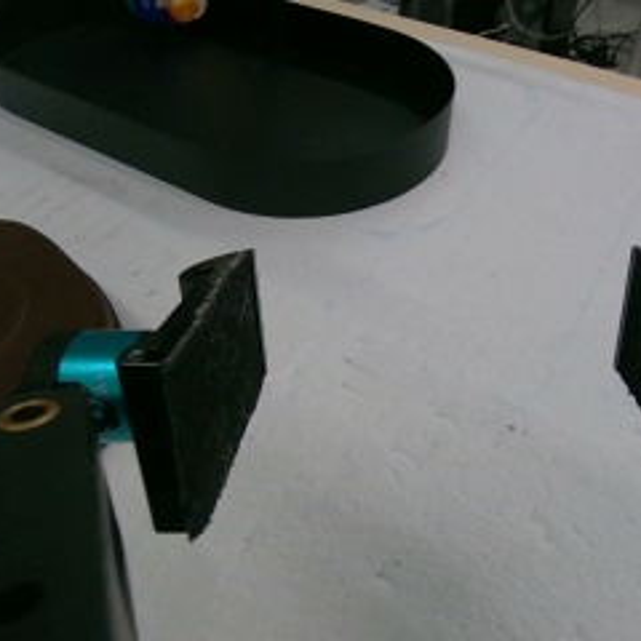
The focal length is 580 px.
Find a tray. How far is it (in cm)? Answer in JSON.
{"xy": [276, 102], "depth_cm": 33.4}
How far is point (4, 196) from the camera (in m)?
0.266
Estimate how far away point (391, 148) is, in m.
0.250
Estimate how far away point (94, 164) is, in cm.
28.5
